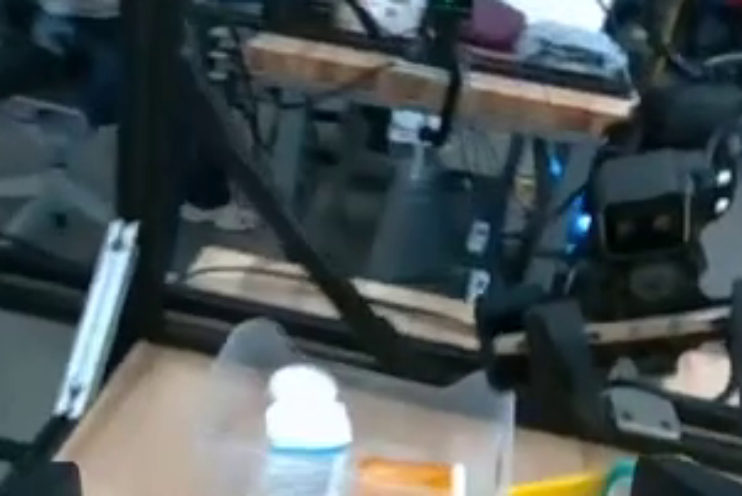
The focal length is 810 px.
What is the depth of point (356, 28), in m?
1.600
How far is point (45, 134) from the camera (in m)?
2.243
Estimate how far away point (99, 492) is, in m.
0.525
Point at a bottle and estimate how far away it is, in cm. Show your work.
Position in the image: (309, 418)
Edges: (267, 452), (348, 452)
Apparent span = 348 - 267 = 81 px
Real span ~ 4.7 cm
Depth = focal length * real span / apparent span = 810 * 4.7 / 81 = 47.0 cm
